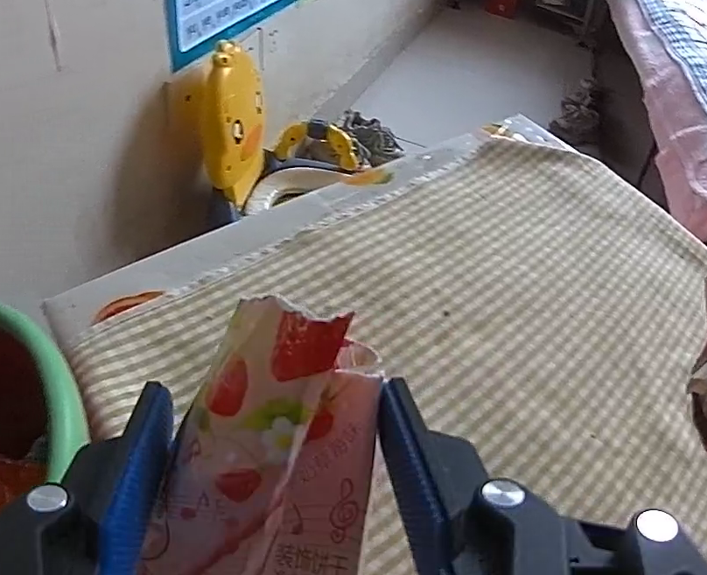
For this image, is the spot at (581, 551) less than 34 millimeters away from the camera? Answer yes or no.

No

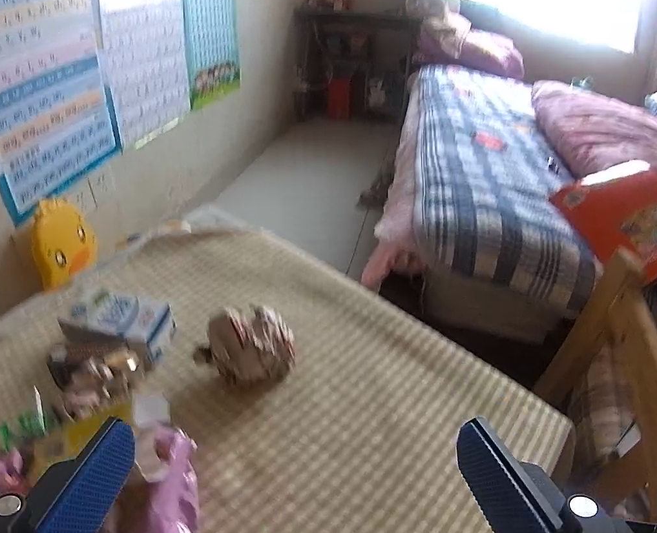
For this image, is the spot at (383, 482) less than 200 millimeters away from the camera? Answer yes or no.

No

